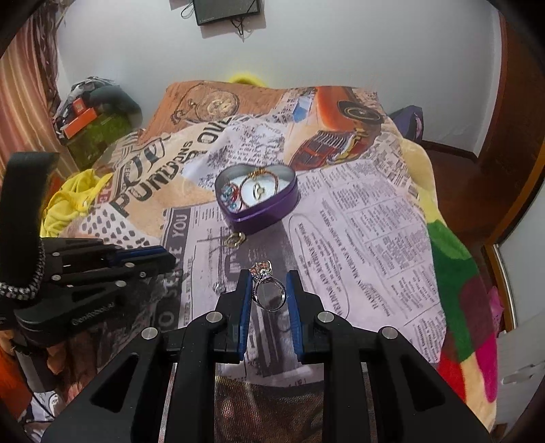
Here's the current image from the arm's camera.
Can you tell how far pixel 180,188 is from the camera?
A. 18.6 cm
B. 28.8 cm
B
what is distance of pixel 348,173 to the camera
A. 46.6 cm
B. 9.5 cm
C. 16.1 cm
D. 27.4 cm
D
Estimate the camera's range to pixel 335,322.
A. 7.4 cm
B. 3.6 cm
A
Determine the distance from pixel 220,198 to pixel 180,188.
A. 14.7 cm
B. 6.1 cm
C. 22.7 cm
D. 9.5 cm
D
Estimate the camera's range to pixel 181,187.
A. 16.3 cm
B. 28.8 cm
B
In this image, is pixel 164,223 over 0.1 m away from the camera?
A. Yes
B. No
A
